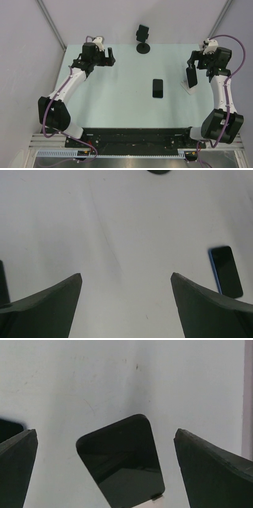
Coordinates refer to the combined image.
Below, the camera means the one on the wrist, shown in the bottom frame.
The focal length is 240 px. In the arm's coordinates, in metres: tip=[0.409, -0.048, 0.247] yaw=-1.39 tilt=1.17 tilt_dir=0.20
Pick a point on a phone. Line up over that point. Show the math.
Phone: pixel (121, 460)
Spot straight below the gripper: (111, 447)
Gap right in the picture ≈ 0.009 m
Gap up in the picture ≈ -0.011 m
Picture right, in the arm's axes = (cos(yaw), sin(yaw)) = (cos(-1.39), sin(-1.39)) = (0.180, -0.984)
Picture up, in the arm's axes = (-sin(yaw), cos(yaw)) = (0.984, 0.180)
Move = gap right * picture right + gap up * picture up = 0.009 * (0.180, -0.984) + (-0.011) * (0.984, 0.180) = (-0.009, -0.011) m
Goal = tip + move = (0.409, -0.048) + (-0.009, -0.011) = (0.400, -0.059) m
Distance to move = sqrt((-0.009)^2 + (-0.011)^2) = 0.014 m
Already lined up (within 0.02 m)? 0.014 < 0.02, so yes
